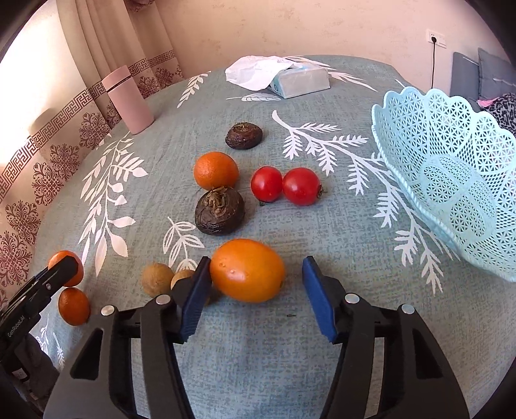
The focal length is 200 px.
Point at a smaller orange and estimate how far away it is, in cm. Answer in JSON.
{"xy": [215, 169], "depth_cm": 15.9}
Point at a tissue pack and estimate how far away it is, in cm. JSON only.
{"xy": [307, 77], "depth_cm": 25.1}
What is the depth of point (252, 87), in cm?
27.3
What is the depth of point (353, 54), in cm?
69.8
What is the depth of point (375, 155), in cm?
16.7
